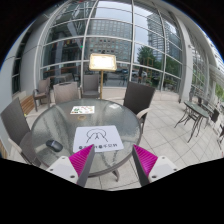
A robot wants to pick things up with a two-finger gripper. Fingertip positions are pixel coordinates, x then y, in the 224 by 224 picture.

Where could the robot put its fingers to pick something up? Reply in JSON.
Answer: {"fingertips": [[56, 152], [58, 141]]}

